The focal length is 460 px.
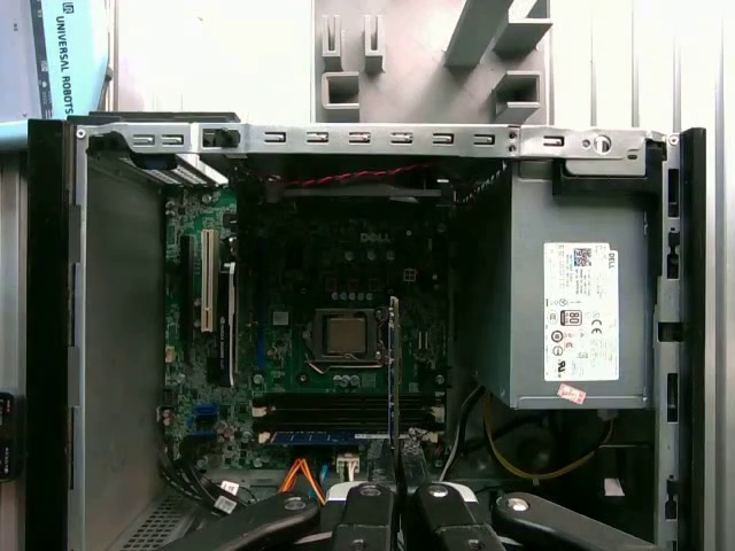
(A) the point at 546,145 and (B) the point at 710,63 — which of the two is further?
(B) the point at 710,63

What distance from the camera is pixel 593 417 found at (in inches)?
13.72

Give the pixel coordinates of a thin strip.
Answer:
[395, 369]

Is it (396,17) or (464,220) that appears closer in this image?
(464,220)

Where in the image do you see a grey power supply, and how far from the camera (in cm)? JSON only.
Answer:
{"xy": [574, 300], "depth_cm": 25.4}

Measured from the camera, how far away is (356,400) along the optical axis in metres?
0.389

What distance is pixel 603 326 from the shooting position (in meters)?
0.254

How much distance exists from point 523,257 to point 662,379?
0.327 feet

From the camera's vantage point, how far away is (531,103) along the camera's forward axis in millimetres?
369

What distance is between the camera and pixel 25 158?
1.301 feet

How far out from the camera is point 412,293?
39.4 centimetres

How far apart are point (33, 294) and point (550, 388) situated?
11.11 inches

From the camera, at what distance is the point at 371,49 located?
38.6 cm

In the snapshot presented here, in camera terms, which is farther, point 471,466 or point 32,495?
point 471,466

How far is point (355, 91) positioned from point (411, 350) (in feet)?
0.746

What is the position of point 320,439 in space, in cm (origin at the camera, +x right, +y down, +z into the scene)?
(-3.6, 12.8, 36.9)

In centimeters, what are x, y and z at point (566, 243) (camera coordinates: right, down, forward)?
(11.3, -2.1, 25.4)

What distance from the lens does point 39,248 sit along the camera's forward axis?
0.235m

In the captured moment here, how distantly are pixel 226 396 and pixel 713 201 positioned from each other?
0.472 m
